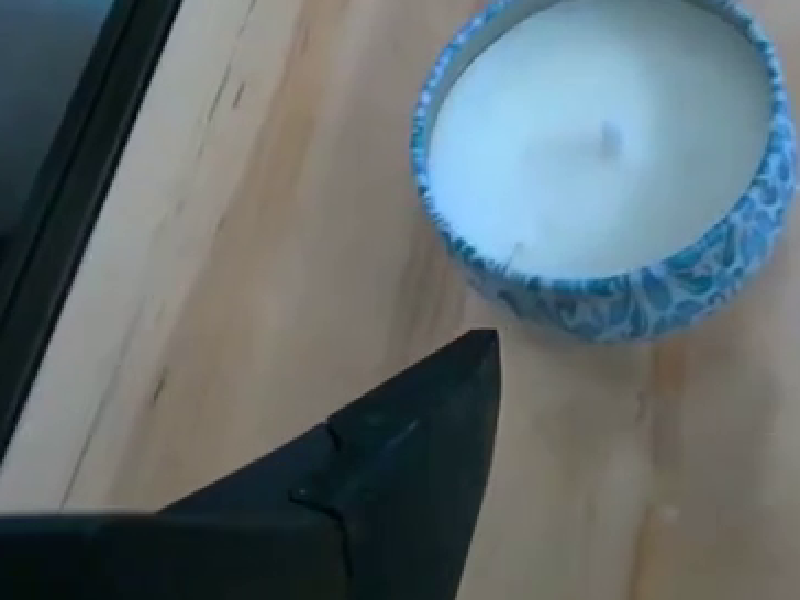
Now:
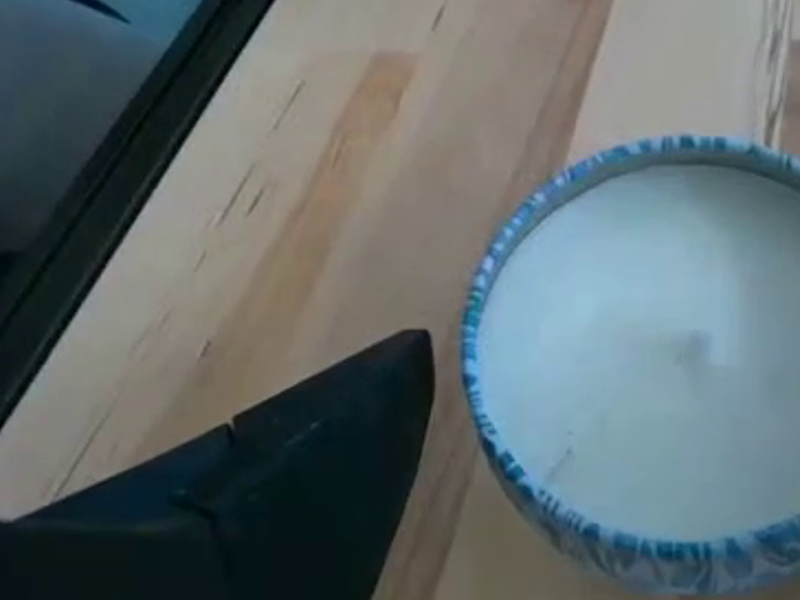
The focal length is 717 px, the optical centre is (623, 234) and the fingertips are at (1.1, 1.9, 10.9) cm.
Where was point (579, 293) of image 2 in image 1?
[516, 115]
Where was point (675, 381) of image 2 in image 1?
[601, 171]
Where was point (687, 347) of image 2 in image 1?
[603, 139]
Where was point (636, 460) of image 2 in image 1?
[570, 234]
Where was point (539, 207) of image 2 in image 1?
[464, 46]
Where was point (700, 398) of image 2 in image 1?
[620, 180]
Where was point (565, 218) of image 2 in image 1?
[496, 53]
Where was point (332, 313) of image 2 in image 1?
[321, 178]
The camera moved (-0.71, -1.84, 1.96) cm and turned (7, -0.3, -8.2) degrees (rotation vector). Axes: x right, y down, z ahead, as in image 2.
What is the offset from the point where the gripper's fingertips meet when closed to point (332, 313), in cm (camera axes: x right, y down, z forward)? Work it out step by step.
In image 1: (321, 178)
Lens distortion: small
With the camera's turn undone = (321, 178) rotated by (-7, 0.3, 8.2) degrees = (332, 224)
Shift in y = 224 - 313 = -89 px
Pixels from centre = 224 - 234 = -10 px
Depth = (focal length * move down - pixels from centre * move ahead) / shift = (717 * (-1.84) - (-10) * 1.96) / (-89) = (-1319.28 - (-19.6)) / (-89) = -1299.68 / (-89) = 14.6 cm
Right of the camera = (x - centre x) * depth / focal length = (332 - 623) * 14.6 / 717 = -5.9 cm
Down from the camera = (y - centre y) * depth / focal length = (313 - 234) * 14.6 / 717 = 1.6 cm
From the fingertips = (right, down, depth) - fingertips = (-5.9, 1.6, 14.6) - (1.1, 1.9, 10.9) = (-7.0, -0.3, 3.7) cm
Between the fingers? no
